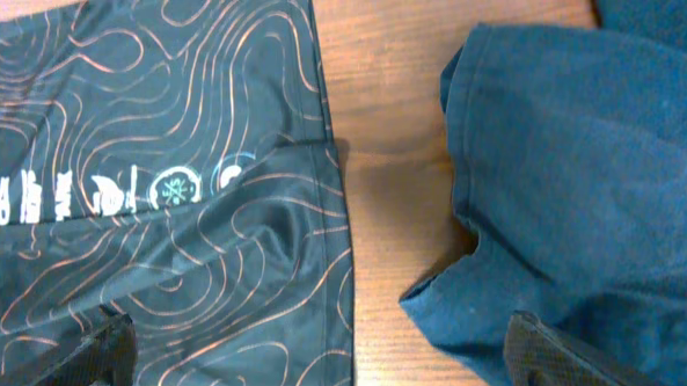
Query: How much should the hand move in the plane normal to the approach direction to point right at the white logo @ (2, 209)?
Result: 26.1 cm to the left and 5.8 cm down.
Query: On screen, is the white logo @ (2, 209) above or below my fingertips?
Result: Above.
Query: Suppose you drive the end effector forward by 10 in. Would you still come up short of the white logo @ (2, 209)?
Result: nope
